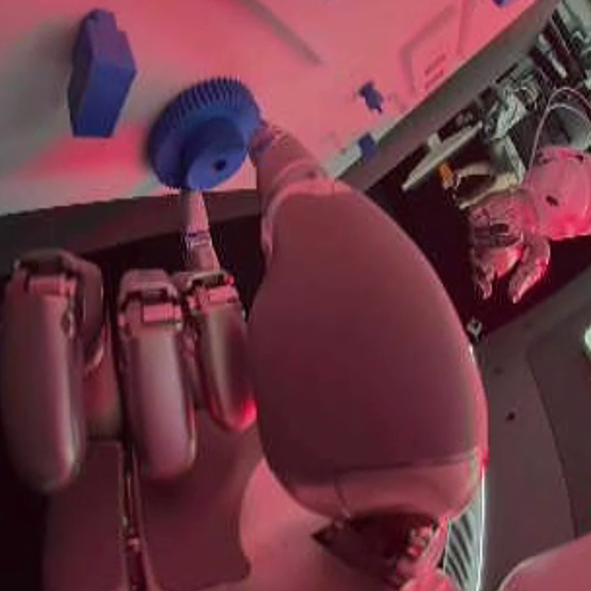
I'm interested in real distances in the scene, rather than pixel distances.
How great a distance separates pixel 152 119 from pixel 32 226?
0.089m

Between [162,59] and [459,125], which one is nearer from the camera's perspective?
[162,59]

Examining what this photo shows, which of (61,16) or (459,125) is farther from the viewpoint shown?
(459,125)

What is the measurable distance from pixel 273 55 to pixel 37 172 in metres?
0.117

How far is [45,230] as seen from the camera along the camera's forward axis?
0.105 meters

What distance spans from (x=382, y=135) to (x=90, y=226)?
1.130 ft

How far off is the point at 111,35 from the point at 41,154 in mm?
59

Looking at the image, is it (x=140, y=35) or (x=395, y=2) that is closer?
(x=140, y=35)

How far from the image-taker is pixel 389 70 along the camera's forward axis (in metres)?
0.173

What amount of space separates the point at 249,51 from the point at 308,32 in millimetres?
27

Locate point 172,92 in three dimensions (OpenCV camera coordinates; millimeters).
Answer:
(-51, -67, 87)

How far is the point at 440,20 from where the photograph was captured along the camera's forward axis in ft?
0.434

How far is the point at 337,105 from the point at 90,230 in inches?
7.78

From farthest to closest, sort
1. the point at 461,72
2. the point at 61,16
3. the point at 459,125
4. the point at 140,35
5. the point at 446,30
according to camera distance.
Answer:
the point at 459,125, the point at 461,72, the point at 446,30, the point at 140,35, the point at 61,16

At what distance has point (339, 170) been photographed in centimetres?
34.9

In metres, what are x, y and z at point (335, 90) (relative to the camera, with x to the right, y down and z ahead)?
(0.031, -0.115, 0.161)

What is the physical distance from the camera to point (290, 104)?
14.7cm

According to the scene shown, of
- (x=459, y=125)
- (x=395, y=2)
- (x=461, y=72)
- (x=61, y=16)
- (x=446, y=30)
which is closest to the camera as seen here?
(x=61, y=16)

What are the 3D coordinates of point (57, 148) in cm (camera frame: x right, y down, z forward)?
(-9.6, -4.4, 7.0)

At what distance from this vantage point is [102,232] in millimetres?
150

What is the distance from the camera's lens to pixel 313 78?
13.6 centimetres

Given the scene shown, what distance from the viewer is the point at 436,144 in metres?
1.316

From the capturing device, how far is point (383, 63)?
158mm
